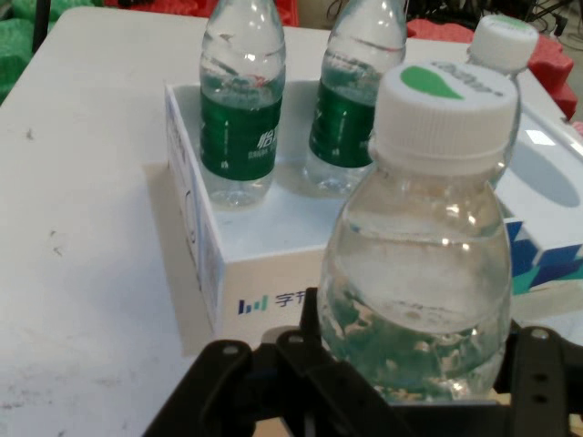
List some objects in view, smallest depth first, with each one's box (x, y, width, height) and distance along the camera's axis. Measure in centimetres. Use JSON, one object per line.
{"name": "white cardboard box", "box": [166, 81, 417, 264], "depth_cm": 30.1}
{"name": "green plastic object", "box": [0, 18, 34, 85], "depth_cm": 74.5}
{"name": "red plastic object", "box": [407, 19, 171, 100], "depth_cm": 86.6}

